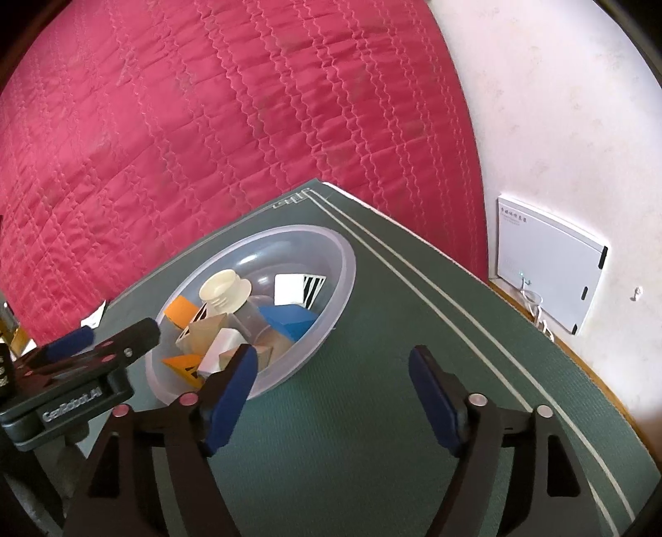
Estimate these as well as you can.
Question: Give me the range from the camera to the point at x=365, y=336. In centimetres, please. Round it. Format: JSON
Answer: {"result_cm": 18}

Question: So how far is the point at x=321, y=358 from the point at x=166, y=110? In centimetres, please. Round it. Format: JSON
Answer: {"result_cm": 56}

Question: Estimate the camera's range to the point at x=166, y=110. In centimetres, please. Round it. Format: JSON
Answer: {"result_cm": 36}

Question: How much farther away does the point at x=321, y=358 sit than the point at x=329, y=481? In centimetres, please. Round it. Format: JSON
Answer: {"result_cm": 7}

Question: Which is farther from the spot the photo was taken from, the point at x=517, y=288 or the point at x=197, y=160? Format: JSON
Answer: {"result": "point at x=517, y=288"}

Question: Can you tell how far the point at x=466, y=334 is from the camera? In centimetres, please. Round it. Format: JSON
Answer: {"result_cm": 15}

